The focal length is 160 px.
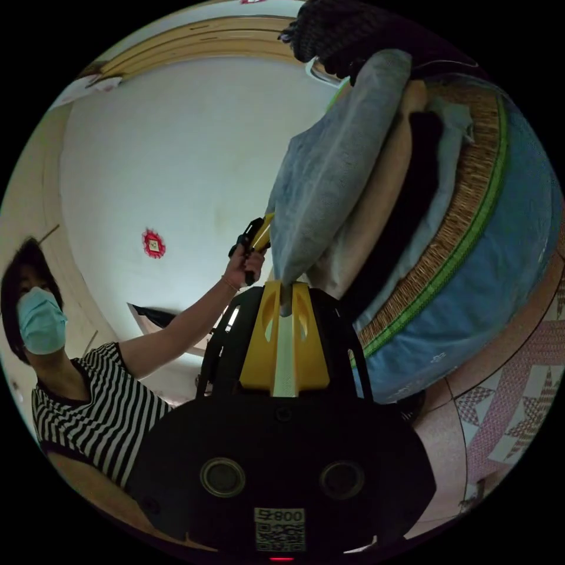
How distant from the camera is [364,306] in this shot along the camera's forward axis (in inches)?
7.83

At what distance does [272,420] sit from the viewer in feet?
0.140

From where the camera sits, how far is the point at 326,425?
4.1cm

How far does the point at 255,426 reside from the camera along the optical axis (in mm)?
41

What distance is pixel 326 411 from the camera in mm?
45
